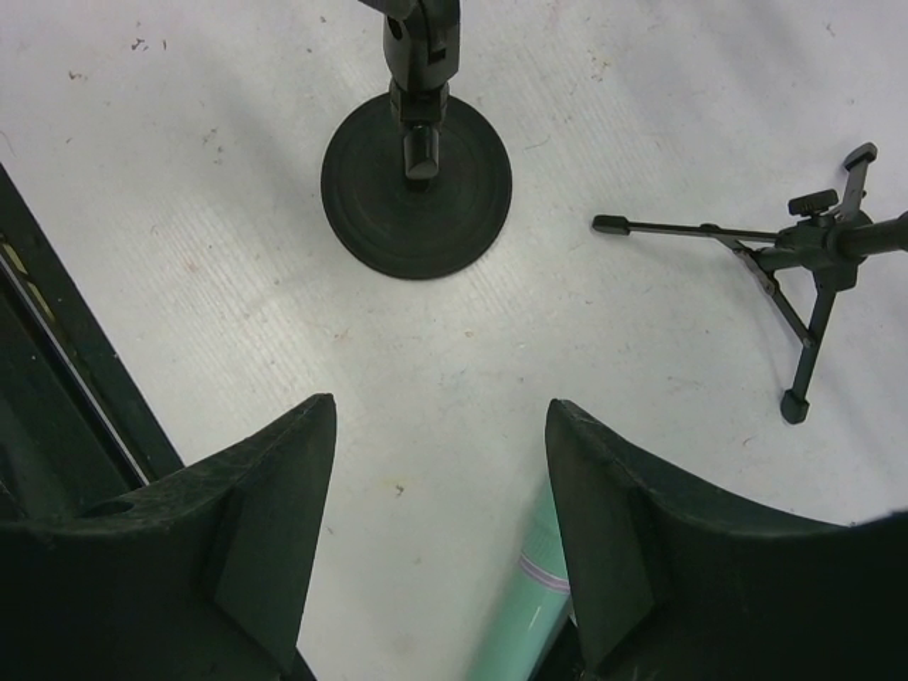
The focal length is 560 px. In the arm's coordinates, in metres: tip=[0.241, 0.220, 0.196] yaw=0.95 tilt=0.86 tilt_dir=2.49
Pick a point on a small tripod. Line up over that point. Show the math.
Small tripod: pixel (833, 240)
Spot straight below the gripper: (432, 366)
Gap right in the picture ≈ 0.194 m
Gap up in the picture ≈ 0.066 m
Picture right, in the arm's axes = (cos(yaw), sin(yaw)) = (cos(0.95), sin(0.95)) = (0.582, 0.813)
Picture up, in the arm's axes = (-sin(yaw), cos(yaw)) = (-0.813, 0.582)
Move = gap right × picture right + gap up × picture up = 0.194 × (0.582, 0.813) + 0.066 × (-0.813, 0.582) = (0.059, 0.196) m
Goal = tip + move = (0.241, 0.220) + (0.059, 0.196) = (0.300, 0.416) m
Distance to move = √(0.059² + 0.196²) = 0.205 m
Lined up before moving (within 0.02 m)? 0.205 ≥ 0.02, so no
